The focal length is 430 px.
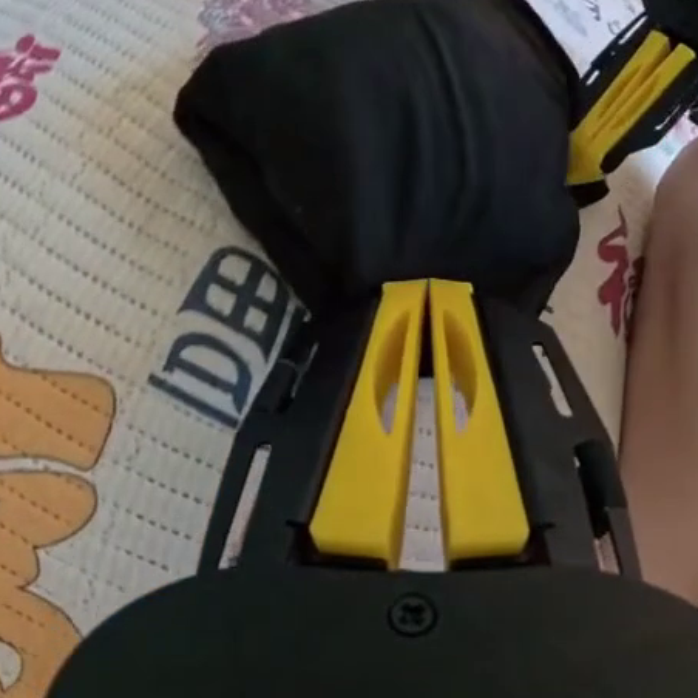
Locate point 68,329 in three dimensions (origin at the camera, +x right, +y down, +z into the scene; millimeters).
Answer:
(-103, -3, 143)

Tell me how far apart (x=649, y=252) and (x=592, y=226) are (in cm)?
6.1

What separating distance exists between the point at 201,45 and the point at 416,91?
0.124 meters

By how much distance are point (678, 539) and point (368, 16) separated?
0.328m

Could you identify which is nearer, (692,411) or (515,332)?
(515,332)

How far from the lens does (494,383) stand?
0.088 m

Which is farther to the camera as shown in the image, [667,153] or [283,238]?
[667,153]

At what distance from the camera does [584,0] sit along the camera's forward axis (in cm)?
42.3

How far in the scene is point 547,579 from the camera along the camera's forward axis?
51mm

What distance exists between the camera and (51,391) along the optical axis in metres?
0.137

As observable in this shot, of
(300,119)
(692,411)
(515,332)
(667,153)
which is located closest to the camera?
(515,332)

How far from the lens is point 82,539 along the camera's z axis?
131 millimetres

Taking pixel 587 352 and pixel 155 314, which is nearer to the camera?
pixel 155 314

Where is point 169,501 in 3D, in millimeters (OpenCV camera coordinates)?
(-65, 55, 147)

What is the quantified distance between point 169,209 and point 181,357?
0.060 meters

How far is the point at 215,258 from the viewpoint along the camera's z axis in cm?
16.9

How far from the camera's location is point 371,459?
0.079m

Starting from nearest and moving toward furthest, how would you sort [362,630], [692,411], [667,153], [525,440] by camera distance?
1. [362,630]
2. [525,440]
3. [692,411]
4. [667,153]

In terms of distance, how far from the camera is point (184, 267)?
6.45 inches

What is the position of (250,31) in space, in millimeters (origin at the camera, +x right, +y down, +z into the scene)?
(-61, -167, 192)

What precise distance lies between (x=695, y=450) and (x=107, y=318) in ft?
1.010

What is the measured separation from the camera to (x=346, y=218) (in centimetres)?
13.7

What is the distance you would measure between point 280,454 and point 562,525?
1.99 inches
